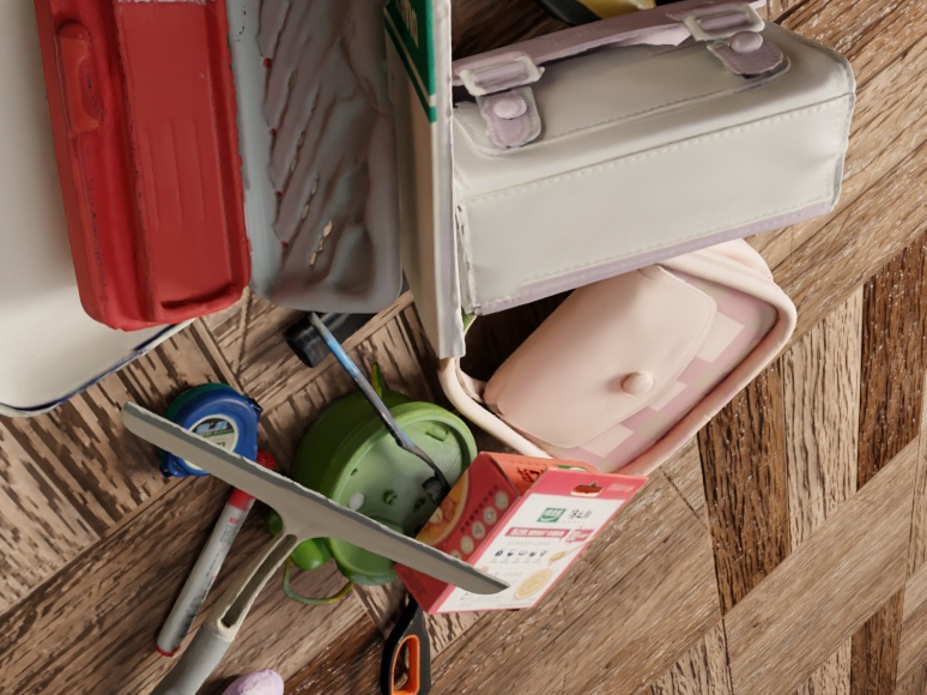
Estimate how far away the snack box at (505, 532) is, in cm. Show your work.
Endpoints: (396, 568), (645, 477)
True span ≈ 16.8 cm
Apparent span = √((645 - 396)² + (568 - 477)²) = 265 px
Focal length ≈ 1100 px
Depth = focal length × true span / apparent span = 1100 × 16.8 / 265 = 69.7 cm
